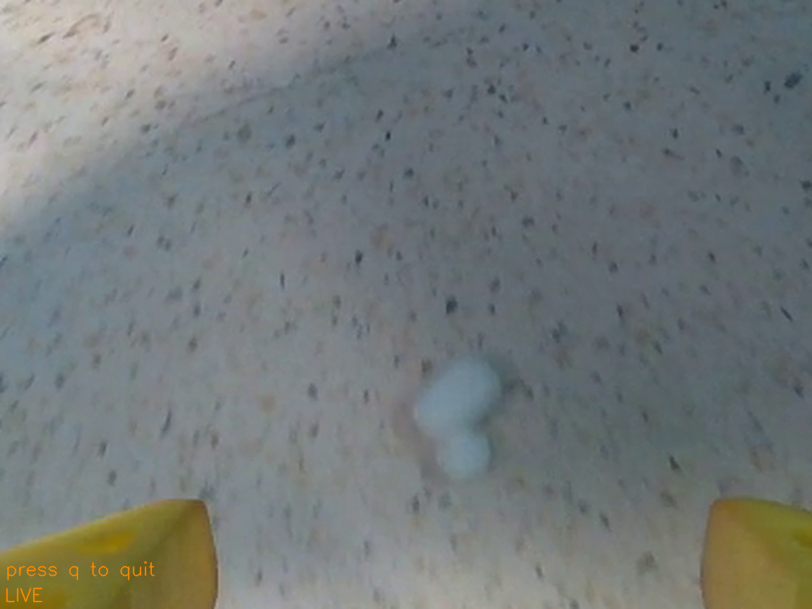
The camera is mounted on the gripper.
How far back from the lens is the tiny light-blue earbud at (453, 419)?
Approximately 18.4 cm.

